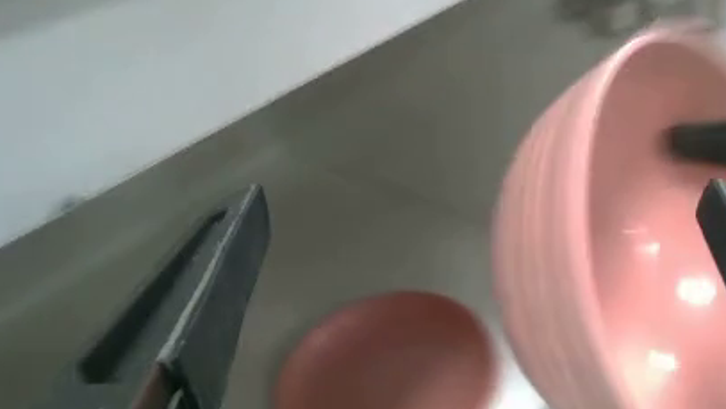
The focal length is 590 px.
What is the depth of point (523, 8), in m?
0.41
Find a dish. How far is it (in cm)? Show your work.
Pixel: (384, 383)
Edge pixels: (275, 386), (495, 386)
Size in the image = 495 − 275 = 220 px
Physical size ≈ 17.1 cm
Depth = focal length × physical size / size in the image = 590 × 17.1 / 220 = 45.9 cm
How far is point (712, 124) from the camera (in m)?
0.20
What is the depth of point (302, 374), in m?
0.46
